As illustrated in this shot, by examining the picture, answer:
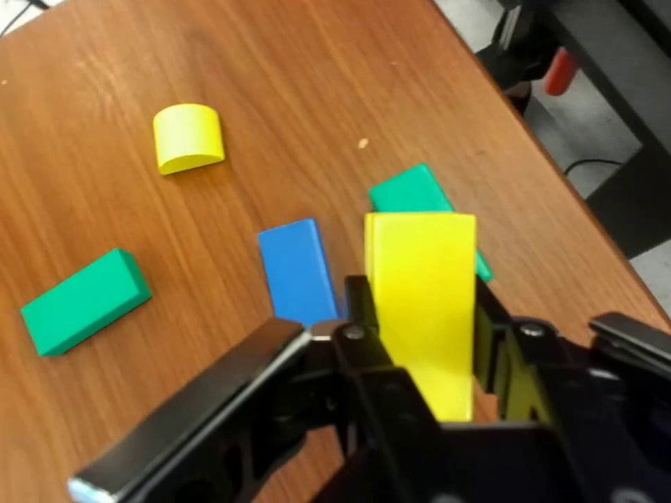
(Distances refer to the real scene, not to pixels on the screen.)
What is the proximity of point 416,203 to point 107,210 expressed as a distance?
0.576ft

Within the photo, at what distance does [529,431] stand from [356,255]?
6.62 inches

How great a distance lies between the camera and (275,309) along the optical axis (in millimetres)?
243

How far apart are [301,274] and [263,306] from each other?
32 mm

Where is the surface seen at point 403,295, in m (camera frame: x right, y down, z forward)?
(0.020, 0.013, 0.151)

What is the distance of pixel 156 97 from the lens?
0.996 feet

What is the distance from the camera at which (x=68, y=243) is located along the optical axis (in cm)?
29.0

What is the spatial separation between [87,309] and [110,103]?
0.130 m

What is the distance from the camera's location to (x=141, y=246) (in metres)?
0.281

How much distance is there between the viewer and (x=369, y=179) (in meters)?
0.269

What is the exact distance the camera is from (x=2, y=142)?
315 mm

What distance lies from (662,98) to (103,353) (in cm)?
35.1

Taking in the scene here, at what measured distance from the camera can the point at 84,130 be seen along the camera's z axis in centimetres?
30.6

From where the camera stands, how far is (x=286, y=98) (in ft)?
0.948

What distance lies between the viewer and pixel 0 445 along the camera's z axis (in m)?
0.269

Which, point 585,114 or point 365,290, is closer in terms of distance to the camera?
point 365,290

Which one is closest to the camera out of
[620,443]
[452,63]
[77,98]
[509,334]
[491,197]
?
[620,443]

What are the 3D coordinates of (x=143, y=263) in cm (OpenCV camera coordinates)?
(-10.4, 0.6, 27.9)

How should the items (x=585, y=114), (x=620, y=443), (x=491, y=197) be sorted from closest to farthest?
(x=620, y=443)
(x=491, y=197)
(x=585, y=114)

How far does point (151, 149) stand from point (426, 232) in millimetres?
203

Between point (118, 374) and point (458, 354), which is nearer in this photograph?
point (458, 354)

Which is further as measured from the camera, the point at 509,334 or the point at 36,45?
the point at 36,45

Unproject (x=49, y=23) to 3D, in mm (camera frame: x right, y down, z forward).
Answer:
(-185, -148, 332)
